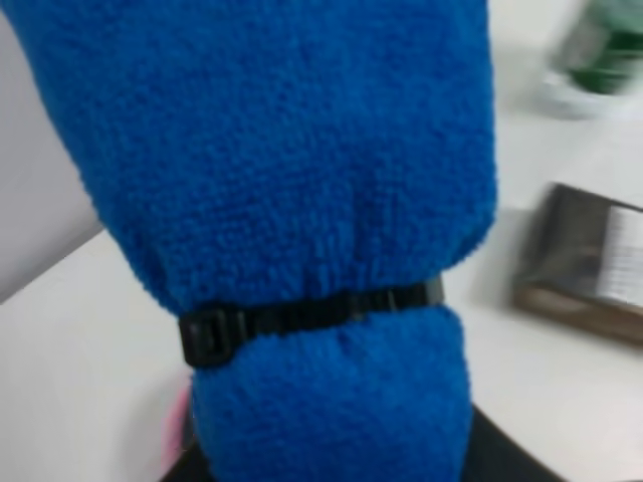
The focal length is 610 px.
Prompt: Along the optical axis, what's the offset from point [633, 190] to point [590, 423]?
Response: roughly -7.5 centimetres

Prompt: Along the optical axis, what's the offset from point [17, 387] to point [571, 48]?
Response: roughly 10.6 centimetres

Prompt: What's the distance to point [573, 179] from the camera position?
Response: roughly 39.5 centimetres

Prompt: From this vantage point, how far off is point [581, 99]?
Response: roughly 41.4 centimetres

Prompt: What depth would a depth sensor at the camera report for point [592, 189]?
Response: roughly 39.1 centimetres

